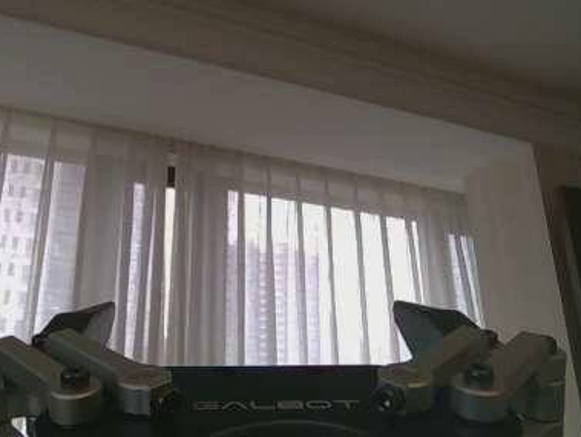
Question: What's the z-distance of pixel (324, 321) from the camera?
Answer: 297 centimeters

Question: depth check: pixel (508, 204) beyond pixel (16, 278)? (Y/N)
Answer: Y

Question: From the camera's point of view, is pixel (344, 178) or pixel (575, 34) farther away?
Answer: pixel (344, 178)

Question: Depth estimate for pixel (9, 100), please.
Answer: 226 centimeters

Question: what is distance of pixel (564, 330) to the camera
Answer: 241 centimeters

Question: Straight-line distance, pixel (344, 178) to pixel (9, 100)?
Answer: 173 centimeters

